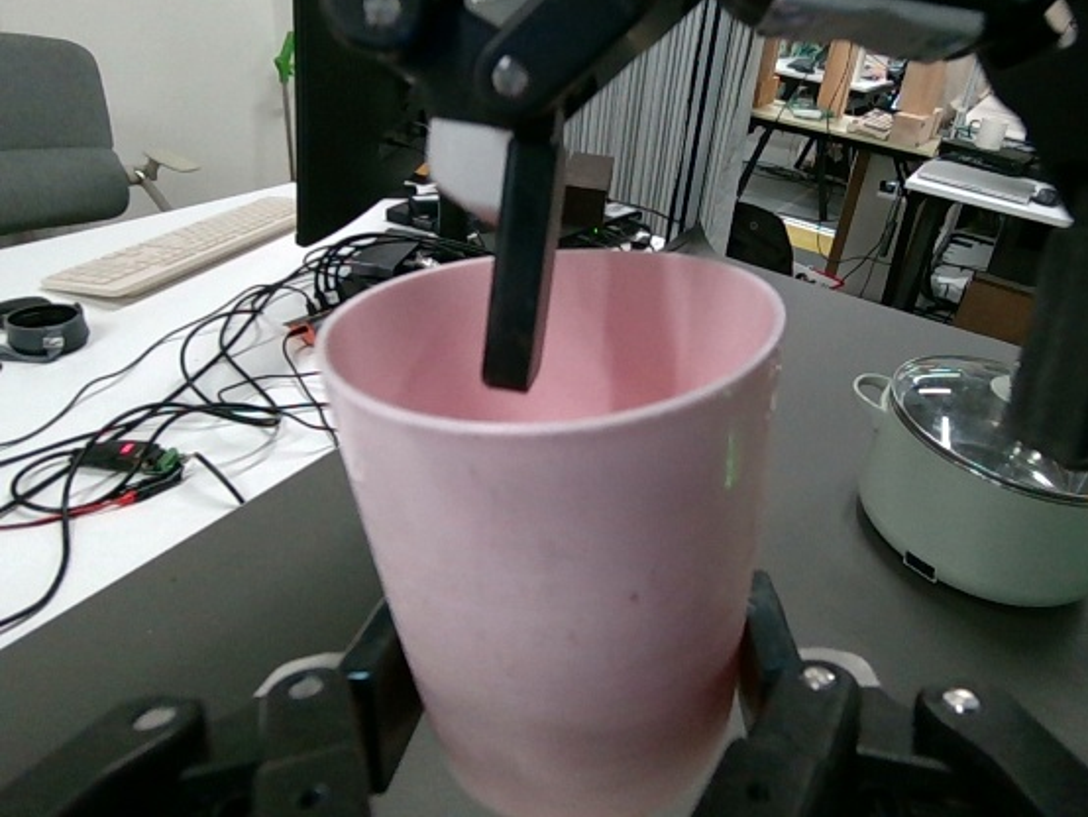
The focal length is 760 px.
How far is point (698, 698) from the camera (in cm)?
11.5
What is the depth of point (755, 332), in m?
0.13
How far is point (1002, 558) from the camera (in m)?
0.64
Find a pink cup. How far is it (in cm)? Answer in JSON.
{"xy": [560, 531], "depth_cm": 8.8}
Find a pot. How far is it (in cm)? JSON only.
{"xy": [984, 517], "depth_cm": 63.0}
